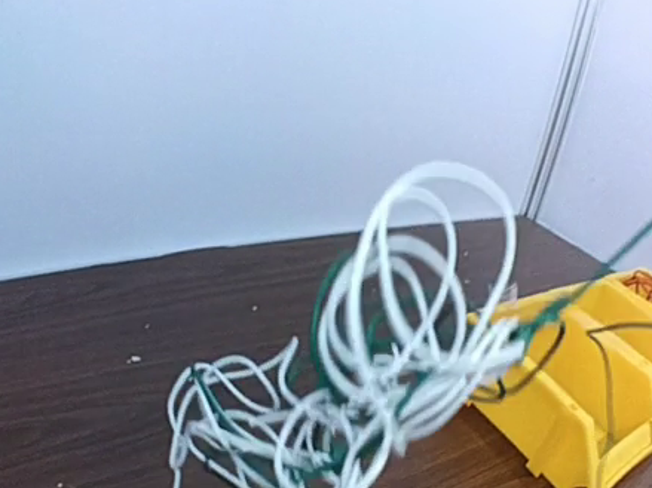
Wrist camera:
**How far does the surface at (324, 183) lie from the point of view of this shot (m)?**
0.688 m.

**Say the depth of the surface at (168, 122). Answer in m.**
0.540 m.

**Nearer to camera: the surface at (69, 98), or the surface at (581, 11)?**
The surface at (69, 98).

